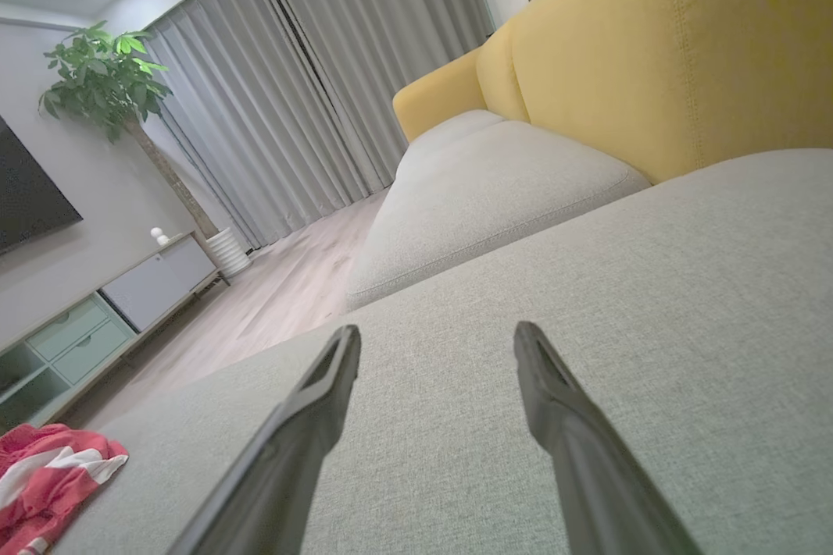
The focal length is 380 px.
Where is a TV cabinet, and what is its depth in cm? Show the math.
Pixel: (73, 329)
Edge pixels: (45, 321), (91, 384)
Size in the image = √((91 - 45)² + (384 - 321)²) = 78 px
True size ≈ 36.1 cm
Depth = focal length · true size / size in the image = 380 · 36.1 / 78 = 175.9 cm
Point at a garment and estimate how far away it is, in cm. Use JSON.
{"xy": [17, 485], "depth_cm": 35.0}
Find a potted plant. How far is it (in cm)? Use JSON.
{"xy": [108, 76], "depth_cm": 250.1}
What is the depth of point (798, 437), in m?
0.16
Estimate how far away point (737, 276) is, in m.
0.24
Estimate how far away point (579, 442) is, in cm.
7.1
